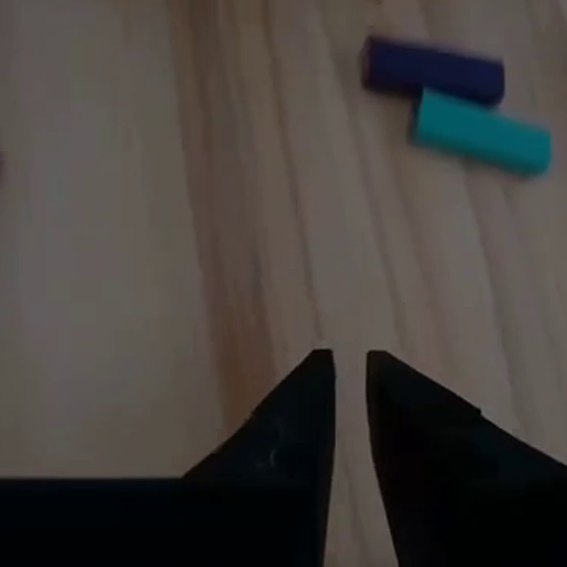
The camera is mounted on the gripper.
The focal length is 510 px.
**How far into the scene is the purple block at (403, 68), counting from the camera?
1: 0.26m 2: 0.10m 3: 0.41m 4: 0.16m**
1

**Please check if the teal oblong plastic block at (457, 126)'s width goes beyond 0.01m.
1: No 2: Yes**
2

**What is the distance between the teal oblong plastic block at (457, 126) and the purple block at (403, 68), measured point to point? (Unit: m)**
0.04m

